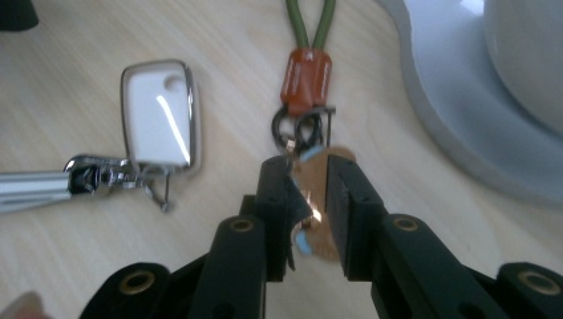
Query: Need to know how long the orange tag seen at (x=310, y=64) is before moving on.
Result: I make the orange tag seen at (x=310, y=64) about 3.8 cm.
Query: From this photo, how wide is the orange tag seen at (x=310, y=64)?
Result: Looks like 2.4 cm.
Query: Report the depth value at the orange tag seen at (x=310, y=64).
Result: Its depth is about 15.9 cm.
